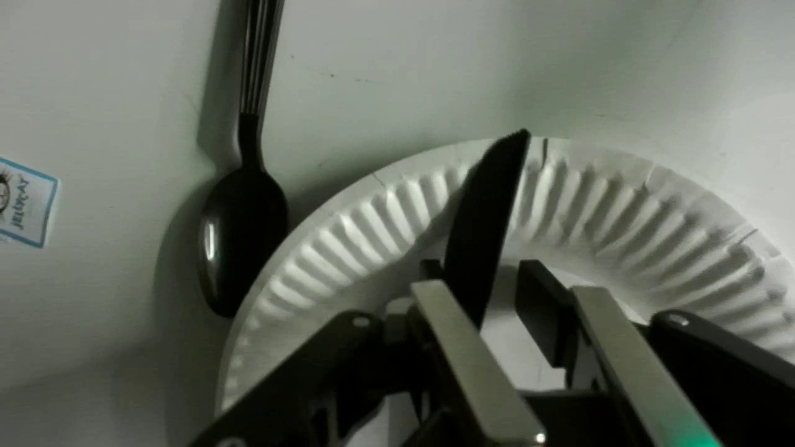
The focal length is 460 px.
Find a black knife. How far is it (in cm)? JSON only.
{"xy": [481, 230], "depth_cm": 15.5}
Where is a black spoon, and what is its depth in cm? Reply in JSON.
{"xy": [245, 236], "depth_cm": 17.8}
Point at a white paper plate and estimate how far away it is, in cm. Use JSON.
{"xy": [671, 230], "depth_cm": 14.6}
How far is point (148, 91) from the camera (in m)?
0.188
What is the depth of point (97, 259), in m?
0.199
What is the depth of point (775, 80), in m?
0.158
